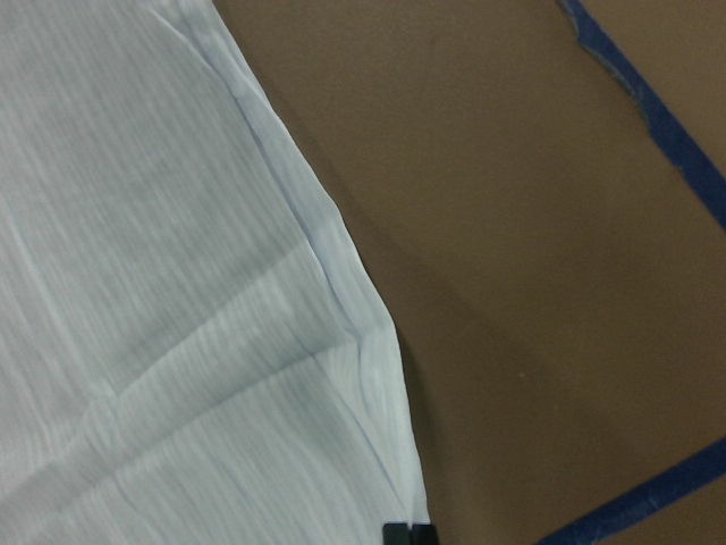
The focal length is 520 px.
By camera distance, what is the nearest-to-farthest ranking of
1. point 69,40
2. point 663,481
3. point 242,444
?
point 663,481 → point 242,444 → point 69,40

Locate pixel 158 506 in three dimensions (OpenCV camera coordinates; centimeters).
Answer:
(-8.6, 9.8, 21.8)

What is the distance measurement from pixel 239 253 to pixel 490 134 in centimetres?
10.8

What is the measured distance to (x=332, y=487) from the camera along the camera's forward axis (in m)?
0.200

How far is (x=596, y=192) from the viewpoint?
183 mm

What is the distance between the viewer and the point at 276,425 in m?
0.206

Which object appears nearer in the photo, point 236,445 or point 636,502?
point 636,502

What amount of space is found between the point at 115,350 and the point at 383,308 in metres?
0.120

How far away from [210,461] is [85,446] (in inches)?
2.38

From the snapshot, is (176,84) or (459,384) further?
(176,84)

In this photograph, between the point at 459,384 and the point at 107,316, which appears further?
the point at 107,316

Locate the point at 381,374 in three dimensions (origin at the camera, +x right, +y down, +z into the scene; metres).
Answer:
(0.006, 0.038, 0.195)

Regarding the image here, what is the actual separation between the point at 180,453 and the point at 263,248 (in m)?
0.092

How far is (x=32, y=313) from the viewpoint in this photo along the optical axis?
0.237 meters

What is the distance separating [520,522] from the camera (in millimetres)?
185

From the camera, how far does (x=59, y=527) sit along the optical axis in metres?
0.230

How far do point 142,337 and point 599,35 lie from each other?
0.212 m

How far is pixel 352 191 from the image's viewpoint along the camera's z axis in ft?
0.668

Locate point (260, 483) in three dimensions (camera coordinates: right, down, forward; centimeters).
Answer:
(-4.1, 8.4, 20.7)

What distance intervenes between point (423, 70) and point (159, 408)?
0.565 feet

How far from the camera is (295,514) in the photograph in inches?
8.01

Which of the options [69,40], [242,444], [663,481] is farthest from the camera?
[69,40]

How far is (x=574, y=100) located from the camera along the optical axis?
0.185 m
